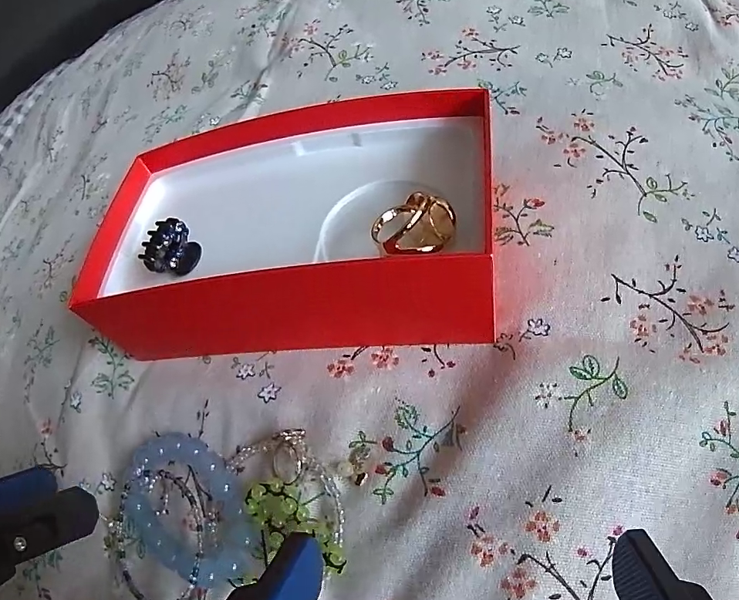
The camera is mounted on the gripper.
What's the depth to the spot at pixel (369, 284) (inches)?
approximately 6.0 inches
closest to cam between the spot at pixel (680, 109) and the spot at pixel (264, 304)?
the spot at pixel (264, 304)
Give the depth of the spot at pixel (503, 227) relative to the camera. (in inches)
approximately 8.1 inches
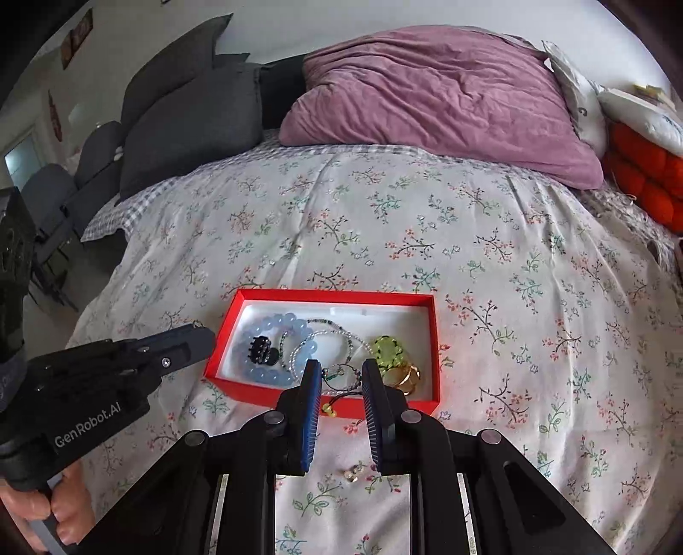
What's the depth to the spot at pixel (365, 216) (inches)?
approximately 13.3 inches
closest to cam between the spot at pixel (419, 266) and the spot at pixel (428, 327)?
the spot at pixel (428, 327)
Give the depth of the spot at pixel (330, 78) relative to the camera. (in inches)
approximately 18.4 inches
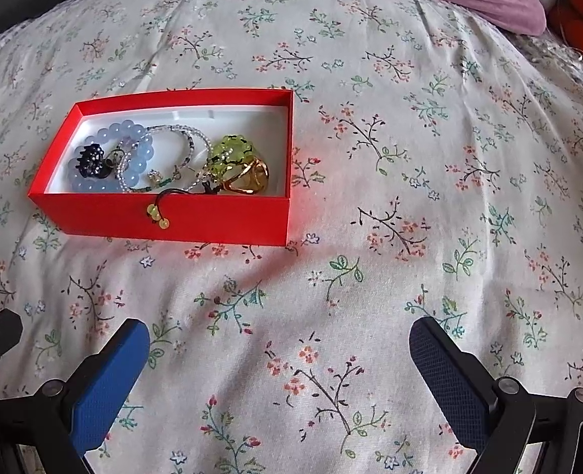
What's the depth to the spot at pixel (26, 156) (inches)?
approximately 8.9 inches
Give the depth of the spot at pixel (286, 258) relative to the camera. (in inches)
approximately 7.8 inches
